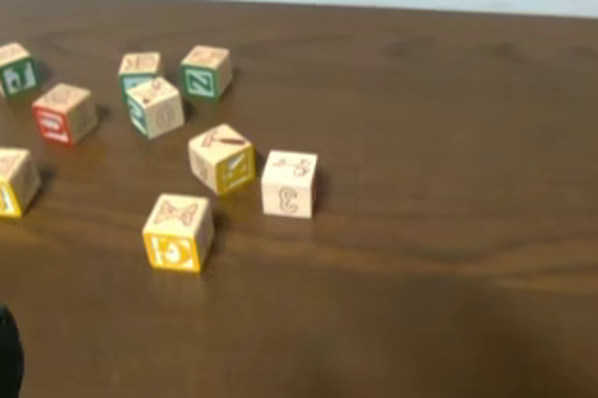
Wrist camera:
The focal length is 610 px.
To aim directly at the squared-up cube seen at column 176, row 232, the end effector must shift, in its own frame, down.
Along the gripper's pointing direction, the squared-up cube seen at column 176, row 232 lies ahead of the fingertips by 20.4 centimetres.
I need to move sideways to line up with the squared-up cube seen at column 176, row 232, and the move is 7.3 centimetres to the left.
